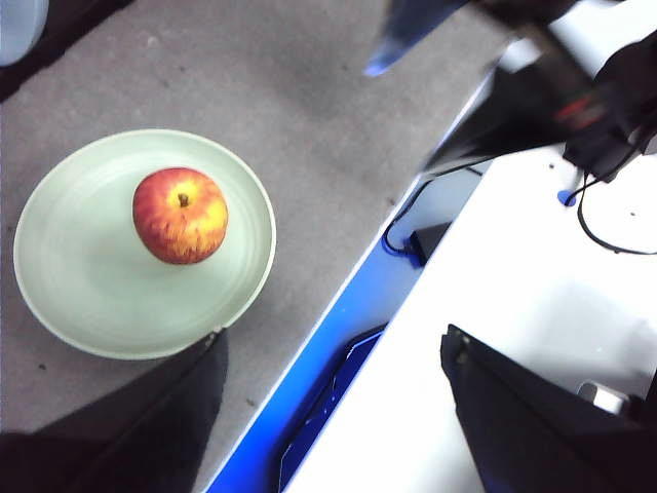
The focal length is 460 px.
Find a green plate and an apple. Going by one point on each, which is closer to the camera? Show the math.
Green plate: at (92, 282), depth: about 37.9 cm
Apple: at (179, 204), depth: about 34.2 cm
Compare the depths: 34.2 < 37.9
Answer: apple
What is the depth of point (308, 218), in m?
0.428
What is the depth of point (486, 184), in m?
0.460
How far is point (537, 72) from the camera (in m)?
0.251
